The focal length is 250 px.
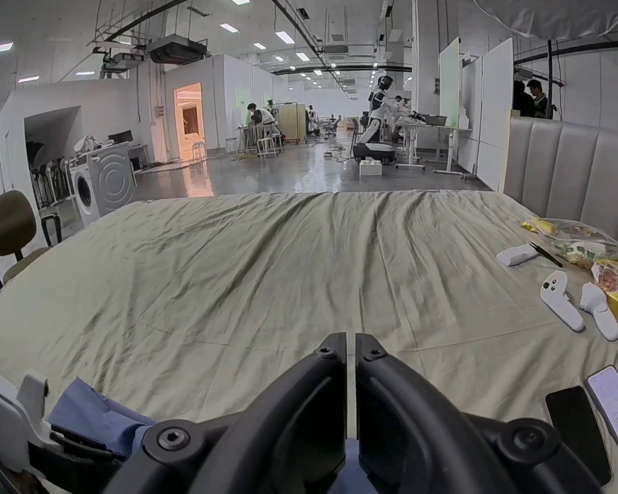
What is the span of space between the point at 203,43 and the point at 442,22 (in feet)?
21.377

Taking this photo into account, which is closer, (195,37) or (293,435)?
(293,435)

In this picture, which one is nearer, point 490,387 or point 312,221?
point 490,387

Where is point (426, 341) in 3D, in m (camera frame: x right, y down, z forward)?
(0.167, 0.142, 0.324)

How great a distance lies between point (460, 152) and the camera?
3359mm

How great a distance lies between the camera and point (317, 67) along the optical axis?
240.06 inches

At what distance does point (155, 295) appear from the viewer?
47.4 centimetres

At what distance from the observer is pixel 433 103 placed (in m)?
4.466

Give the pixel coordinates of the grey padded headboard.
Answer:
(617, 183)

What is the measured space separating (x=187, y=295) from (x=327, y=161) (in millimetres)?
4565

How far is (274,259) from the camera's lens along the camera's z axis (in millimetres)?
572

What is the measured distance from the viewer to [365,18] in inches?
201.62

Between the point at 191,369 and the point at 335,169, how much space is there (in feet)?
13.206

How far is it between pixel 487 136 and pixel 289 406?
3.398m

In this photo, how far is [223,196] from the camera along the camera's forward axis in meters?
1.078

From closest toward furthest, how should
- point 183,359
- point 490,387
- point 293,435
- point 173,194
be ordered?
1. point 293,435
2. point 490,387
3. point 183,359
4. point 173,194

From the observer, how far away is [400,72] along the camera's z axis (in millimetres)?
5497

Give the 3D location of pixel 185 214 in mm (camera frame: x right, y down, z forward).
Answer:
(-488, -118, 912)
